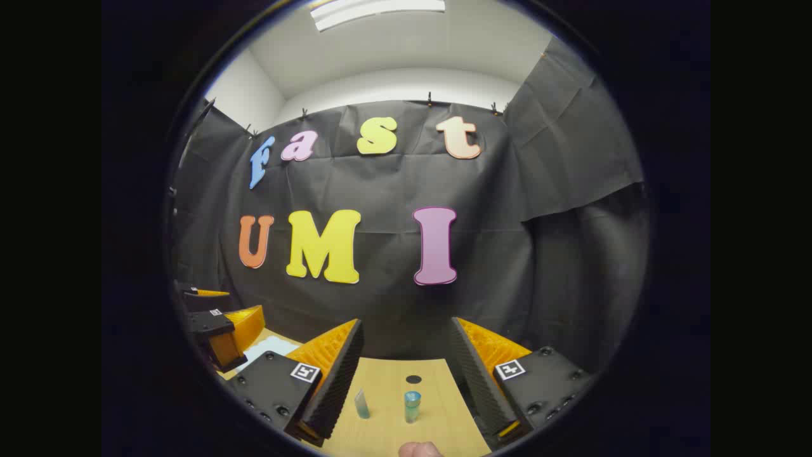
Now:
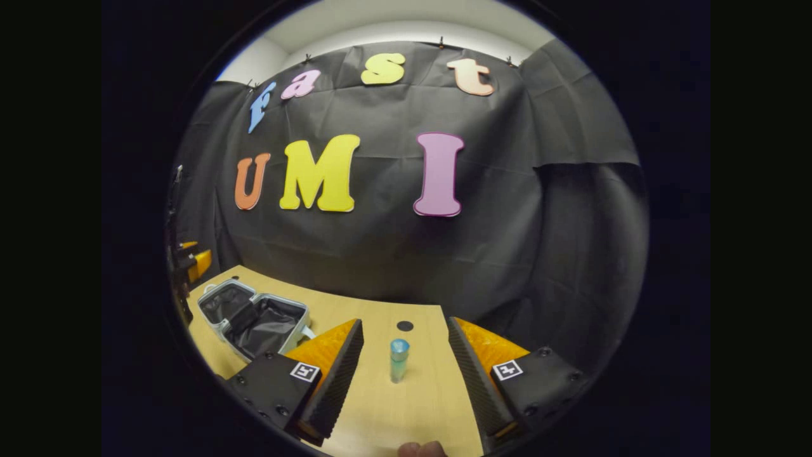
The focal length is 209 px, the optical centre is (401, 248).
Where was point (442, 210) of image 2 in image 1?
[440, 278]
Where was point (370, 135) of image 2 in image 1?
[370, 210]
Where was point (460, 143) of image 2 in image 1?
[453, 215]
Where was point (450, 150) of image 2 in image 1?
[444, 222]
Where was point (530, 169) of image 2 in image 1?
[519, 224]
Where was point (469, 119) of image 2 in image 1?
[459, 187]
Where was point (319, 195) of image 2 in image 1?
[325, 266]
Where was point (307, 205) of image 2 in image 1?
[314, 275]
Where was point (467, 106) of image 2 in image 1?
[457, 172]
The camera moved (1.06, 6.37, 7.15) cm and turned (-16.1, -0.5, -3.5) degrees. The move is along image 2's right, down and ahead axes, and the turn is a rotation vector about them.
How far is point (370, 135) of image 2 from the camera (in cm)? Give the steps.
Match in image 1: (370, 210)
Lens distortion: too large to triangulate
Estimated depth ≈ 70.6 cm
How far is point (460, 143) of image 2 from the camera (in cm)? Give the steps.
Match in image 1: (453, 215)
Lens distortion: too large to triangulate
Estimated depth ≈ 68.5 cm
